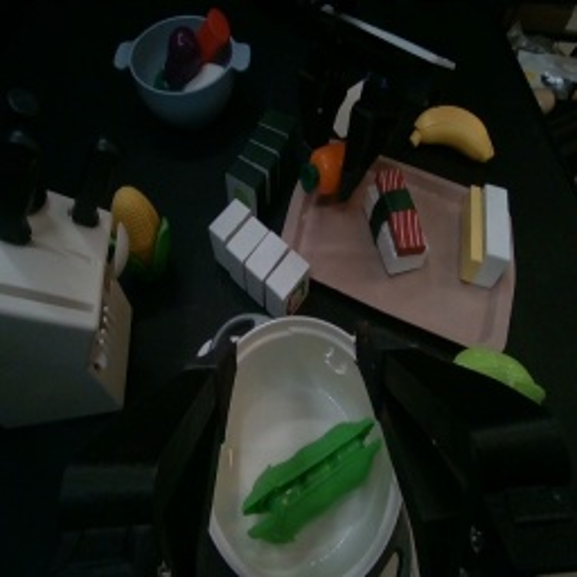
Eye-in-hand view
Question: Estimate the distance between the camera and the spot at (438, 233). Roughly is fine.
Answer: 412 mm

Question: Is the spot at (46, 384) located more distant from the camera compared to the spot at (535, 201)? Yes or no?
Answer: no

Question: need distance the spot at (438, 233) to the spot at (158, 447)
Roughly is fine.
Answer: 408 mm

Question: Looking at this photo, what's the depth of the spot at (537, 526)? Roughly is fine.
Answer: 52 mm

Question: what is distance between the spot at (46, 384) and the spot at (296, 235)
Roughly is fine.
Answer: 258 mm

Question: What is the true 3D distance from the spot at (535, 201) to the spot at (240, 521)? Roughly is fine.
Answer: 440 mm

